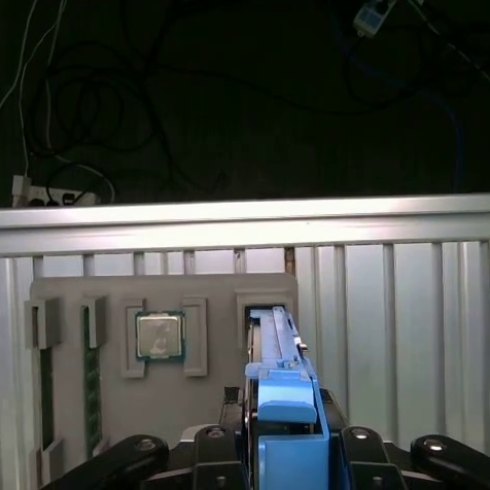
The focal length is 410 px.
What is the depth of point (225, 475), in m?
0.090
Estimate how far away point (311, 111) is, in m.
1.170
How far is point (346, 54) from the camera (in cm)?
116.8
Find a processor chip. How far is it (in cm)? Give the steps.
Position in the image: (158, 329)
Endpoints: (159, 312), (159, 358)
Span in the image = 358 - 312 = 46 px
Real span ≈ 3.5 cm
Distance from the camera = focal length * real span / span in the image = 410 * 3.5 / 46 = 31.2 cm
